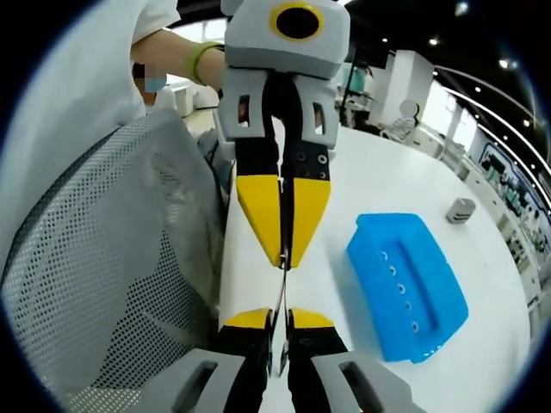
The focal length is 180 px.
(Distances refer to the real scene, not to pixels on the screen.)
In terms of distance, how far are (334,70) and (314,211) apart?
0.10 meters

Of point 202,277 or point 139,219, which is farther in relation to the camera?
point 202,277

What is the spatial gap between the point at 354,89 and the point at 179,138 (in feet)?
6.03

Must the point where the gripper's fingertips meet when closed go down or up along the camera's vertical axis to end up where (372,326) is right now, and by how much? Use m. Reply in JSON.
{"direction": "down", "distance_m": 0.050}

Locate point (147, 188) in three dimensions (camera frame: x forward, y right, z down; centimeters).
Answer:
(13.2, -11.8, -2.9)

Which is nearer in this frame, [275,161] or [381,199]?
[275,161]

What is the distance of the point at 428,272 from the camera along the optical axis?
175mm

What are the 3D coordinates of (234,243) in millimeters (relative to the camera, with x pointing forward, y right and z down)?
(208, -51, 27)

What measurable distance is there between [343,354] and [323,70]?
15.6cm

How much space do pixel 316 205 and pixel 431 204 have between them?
0.45m

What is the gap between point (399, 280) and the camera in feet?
0.61

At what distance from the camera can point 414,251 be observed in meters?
0.20

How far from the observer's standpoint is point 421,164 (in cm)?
54.5

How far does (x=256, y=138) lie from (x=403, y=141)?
2.23 m

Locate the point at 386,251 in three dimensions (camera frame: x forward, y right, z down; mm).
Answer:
(216, 149, 42)

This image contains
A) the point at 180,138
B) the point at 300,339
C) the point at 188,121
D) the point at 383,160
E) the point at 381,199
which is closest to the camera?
the point at 300,339

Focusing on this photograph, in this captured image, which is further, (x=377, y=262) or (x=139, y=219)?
(x=377, y=262)

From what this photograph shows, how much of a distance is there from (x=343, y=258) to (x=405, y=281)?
9.7 centimetres

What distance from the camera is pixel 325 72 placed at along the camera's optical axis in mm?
90

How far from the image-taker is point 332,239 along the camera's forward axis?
229 millimetres

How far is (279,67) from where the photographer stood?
88 millimetres

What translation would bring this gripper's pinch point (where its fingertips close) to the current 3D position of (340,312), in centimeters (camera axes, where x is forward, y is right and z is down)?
(3.6, 6.0, 3.3)

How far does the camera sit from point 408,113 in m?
1.45

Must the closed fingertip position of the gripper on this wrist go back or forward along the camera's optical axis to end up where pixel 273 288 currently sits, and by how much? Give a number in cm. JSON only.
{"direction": "forward", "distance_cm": 5.0}

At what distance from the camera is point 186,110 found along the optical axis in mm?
3303

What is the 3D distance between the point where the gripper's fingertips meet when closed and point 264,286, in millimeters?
54

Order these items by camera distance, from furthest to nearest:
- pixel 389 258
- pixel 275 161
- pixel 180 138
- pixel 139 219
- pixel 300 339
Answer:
pixel 389 258 → pixel 180 138 → pixel 139 219 → pixel 275 161 → pixel 300 339
